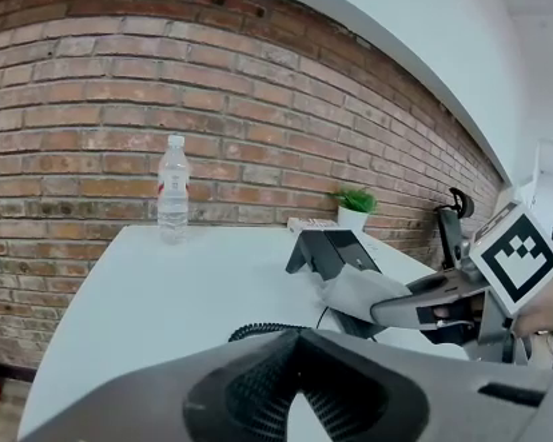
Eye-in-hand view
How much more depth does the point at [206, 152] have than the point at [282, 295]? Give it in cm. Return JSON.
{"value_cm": 19.3}

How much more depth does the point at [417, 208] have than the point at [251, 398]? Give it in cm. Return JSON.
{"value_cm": 88.5}

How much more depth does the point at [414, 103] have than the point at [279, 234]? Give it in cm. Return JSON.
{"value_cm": 11.2}

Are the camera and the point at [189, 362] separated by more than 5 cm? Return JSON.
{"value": true}

